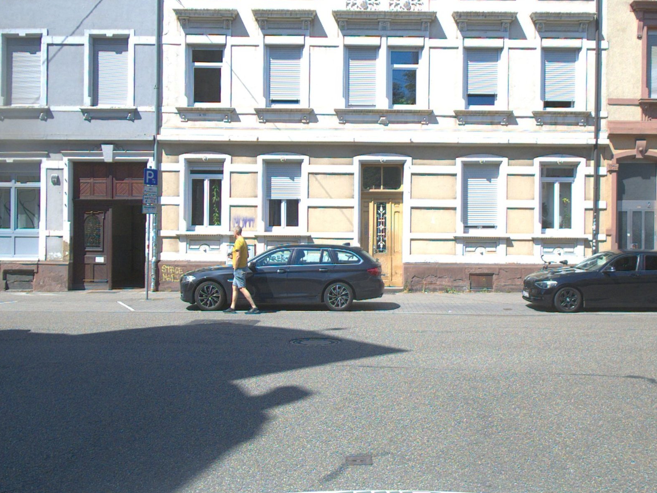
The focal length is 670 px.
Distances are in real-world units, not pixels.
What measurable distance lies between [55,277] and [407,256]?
1060 centimetres

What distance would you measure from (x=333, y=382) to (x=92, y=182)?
51.3ft

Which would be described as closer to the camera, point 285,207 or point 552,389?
point 552,389

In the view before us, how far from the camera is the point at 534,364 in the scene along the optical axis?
323 inches

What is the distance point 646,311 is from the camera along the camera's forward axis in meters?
15.2

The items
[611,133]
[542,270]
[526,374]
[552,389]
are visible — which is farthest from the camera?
[611,133]

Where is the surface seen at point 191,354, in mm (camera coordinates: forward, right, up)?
(9112, -1841, -1389)

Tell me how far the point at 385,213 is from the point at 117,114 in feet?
28.1

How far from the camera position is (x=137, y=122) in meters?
20.5

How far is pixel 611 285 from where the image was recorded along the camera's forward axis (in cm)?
1514

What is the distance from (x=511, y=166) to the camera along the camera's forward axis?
20018 millimetres

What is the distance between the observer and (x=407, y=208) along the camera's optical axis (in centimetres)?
2017

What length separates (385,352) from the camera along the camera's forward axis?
9.02m

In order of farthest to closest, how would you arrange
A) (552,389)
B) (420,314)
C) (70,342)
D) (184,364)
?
(420,314) → (70,342) → (184,364) → (552,389)

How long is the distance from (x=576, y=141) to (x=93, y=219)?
1559cm

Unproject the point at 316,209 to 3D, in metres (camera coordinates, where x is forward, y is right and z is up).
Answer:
(20.27, -0.36, 1.06)

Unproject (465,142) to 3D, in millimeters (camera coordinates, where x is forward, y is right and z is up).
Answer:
(19978, 4108, 2991)

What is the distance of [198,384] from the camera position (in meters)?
7.20

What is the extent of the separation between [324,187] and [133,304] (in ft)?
21.5

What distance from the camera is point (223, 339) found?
34.0ft

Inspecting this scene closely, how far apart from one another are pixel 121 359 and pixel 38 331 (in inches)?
137

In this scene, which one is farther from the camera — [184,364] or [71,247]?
[71,247]

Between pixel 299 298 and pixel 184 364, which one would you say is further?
pixel 299 298
